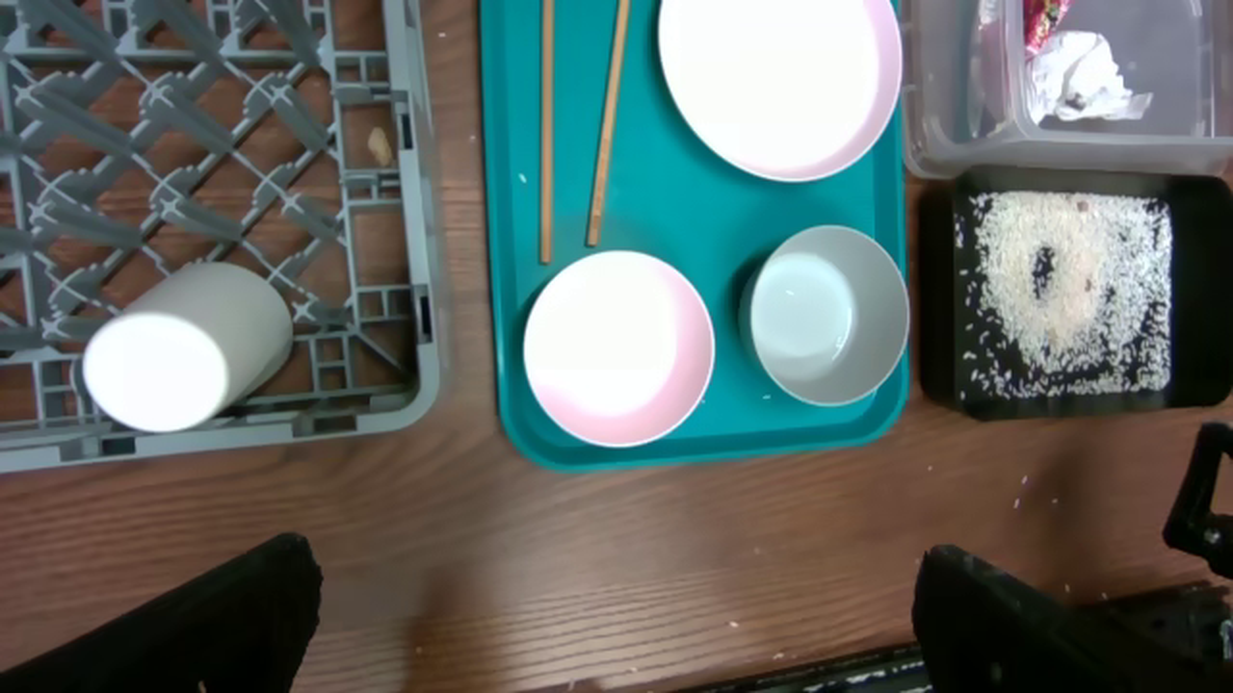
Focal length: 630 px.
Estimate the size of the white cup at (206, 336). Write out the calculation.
Real span ≈ 10.0 cm
Opposite edges: (101, 408), (274, 290)
Span in the image = √((274 - 101)² + (408 - 290)²) = 209 px
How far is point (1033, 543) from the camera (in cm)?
51.7
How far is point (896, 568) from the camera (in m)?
0.488
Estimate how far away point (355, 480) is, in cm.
39.6
